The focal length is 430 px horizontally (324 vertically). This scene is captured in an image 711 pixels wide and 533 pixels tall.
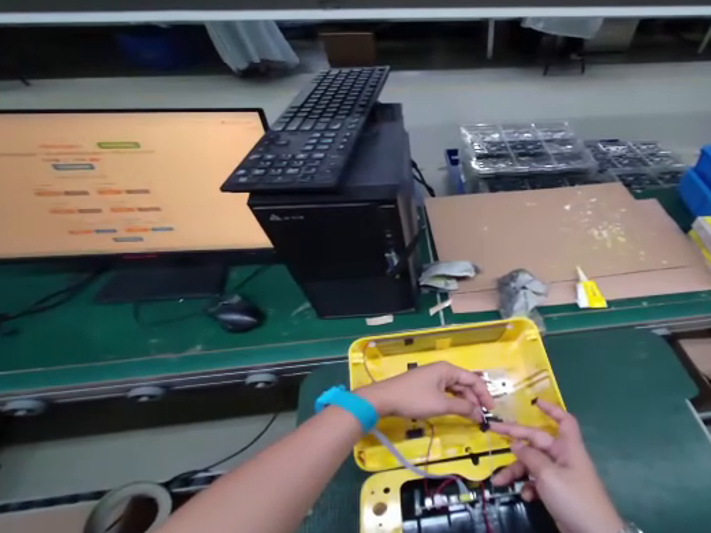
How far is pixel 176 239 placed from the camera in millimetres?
807

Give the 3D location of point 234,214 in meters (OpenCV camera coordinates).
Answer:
(-0.181, -0.111, 0.735)

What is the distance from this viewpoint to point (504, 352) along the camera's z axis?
646 millimetres

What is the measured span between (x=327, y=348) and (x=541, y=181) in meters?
1.147

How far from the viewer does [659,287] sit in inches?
27.31

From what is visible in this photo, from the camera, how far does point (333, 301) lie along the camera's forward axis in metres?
0.742

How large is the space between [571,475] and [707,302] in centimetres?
56.6

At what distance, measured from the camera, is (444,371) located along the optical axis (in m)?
0.481

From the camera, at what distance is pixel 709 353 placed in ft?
2.592

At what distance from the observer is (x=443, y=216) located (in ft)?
2.963

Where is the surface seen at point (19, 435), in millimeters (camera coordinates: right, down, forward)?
(-889, 606, 1547)

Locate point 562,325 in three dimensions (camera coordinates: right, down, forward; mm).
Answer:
(354, 138, 693)

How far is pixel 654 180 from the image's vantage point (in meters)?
1.332

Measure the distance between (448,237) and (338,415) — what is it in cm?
53.9

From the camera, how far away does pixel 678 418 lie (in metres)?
0.571
